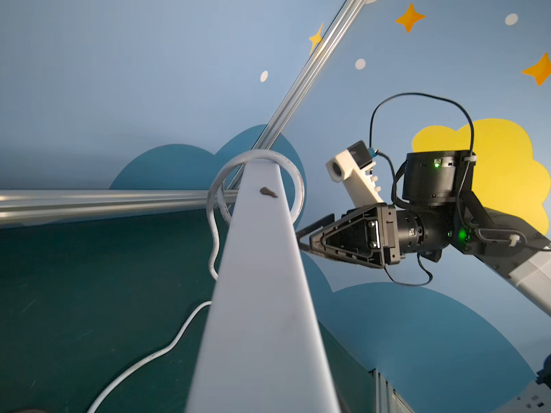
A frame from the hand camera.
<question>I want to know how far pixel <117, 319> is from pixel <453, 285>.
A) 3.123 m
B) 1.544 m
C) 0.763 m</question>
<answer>C) 0.763 m</answer>
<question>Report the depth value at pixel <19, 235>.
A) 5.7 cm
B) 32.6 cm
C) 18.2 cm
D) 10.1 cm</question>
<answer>B) 32.6 cm</answer>
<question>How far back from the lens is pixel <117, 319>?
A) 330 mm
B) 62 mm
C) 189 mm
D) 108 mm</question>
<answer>A) 330 mm</answer>
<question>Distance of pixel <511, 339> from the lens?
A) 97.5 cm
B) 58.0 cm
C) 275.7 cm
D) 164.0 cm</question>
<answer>B) 58.0 cm</answer>
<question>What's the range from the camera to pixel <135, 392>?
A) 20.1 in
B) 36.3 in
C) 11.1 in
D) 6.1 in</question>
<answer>C) 11.1 in</answer>
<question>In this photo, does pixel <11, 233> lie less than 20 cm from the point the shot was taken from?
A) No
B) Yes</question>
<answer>A) No</answer>
